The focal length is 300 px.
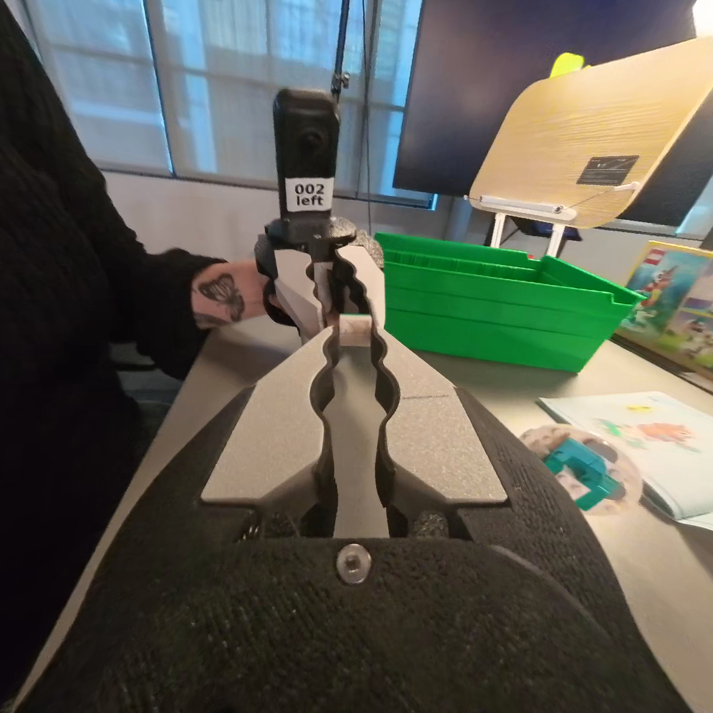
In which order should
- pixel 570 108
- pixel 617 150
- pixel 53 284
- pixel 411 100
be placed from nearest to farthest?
pixel 53 284
pixel 617 150
pixel 570 108
pixel 411 100

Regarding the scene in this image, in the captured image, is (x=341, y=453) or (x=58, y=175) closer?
(x=341, y=453)

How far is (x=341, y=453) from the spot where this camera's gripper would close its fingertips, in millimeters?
106

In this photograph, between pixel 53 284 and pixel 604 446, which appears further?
pixel 53 284

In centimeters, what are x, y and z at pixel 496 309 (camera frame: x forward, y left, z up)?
(32.1, -15.0, 5.1)

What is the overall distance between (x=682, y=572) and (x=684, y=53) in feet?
2.02

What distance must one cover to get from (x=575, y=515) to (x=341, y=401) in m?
0.21

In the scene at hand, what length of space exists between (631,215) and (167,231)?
3247 mm

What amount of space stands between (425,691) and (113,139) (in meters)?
3.34

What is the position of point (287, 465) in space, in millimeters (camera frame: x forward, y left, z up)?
(71, 16, -26)

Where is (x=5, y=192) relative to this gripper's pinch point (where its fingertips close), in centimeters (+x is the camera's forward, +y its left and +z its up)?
(2.1, 20.4, 8.2)

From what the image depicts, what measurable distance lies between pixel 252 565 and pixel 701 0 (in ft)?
2.25

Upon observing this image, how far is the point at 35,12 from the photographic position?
188.5 cm

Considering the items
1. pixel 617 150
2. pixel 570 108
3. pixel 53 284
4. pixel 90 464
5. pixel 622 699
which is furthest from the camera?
pixel 570 108

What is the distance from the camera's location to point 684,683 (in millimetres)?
130

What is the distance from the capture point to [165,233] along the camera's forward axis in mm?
2566

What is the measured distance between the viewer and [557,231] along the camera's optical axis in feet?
1.74

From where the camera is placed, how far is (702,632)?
0.15 m

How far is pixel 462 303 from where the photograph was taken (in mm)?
321

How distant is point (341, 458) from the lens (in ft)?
0.70

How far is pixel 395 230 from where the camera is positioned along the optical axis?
2.88 meters

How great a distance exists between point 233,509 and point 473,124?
1.75m

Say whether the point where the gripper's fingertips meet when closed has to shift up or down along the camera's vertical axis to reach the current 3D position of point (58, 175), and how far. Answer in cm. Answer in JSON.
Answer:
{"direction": "up", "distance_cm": 13.0}

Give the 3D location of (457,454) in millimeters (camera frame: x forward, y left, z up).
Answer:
(74, -25, -24)

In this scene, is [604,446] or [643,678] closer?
[643,678]

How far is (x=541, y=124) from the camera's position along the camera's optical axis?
1.830ft

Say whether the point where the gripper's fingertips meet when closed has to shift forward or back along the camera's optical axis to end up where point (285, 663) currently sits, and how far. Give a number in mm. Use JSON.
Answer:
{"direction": "back", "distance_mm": 113}
